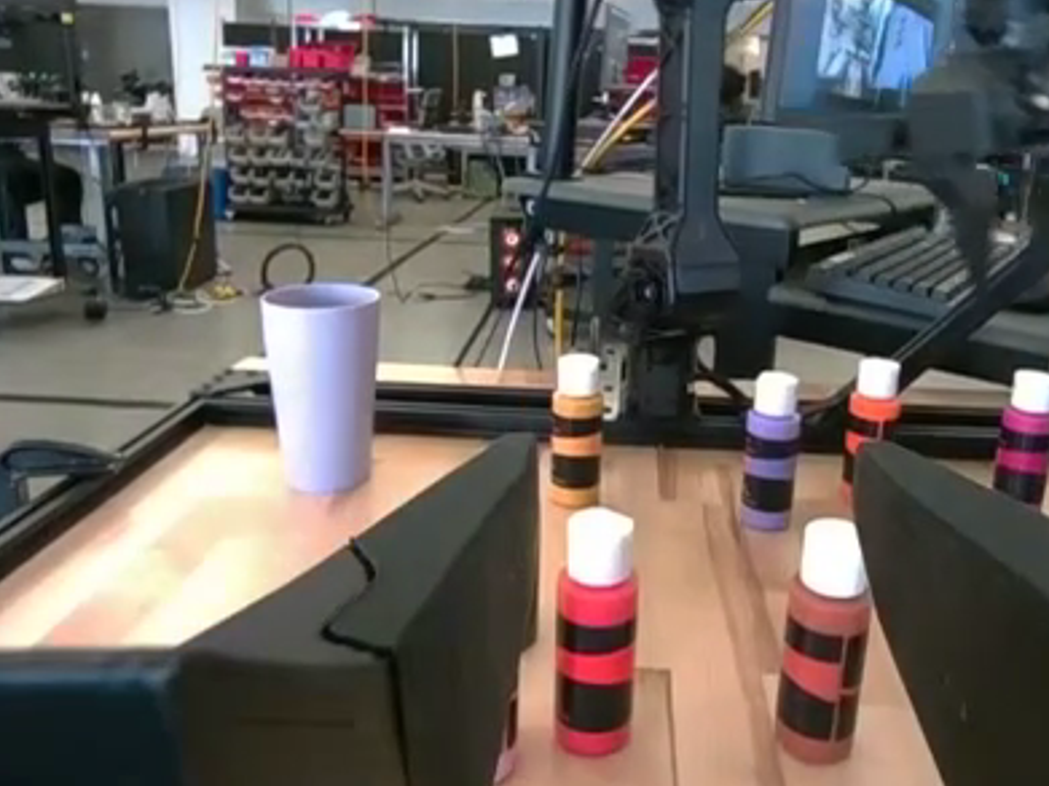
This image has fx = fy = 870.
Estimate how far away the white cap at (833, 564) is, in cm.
33.9
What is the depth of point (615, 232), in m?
1.089
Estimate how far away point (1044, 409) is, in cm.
57.3
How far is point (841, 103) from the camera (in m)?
1.067
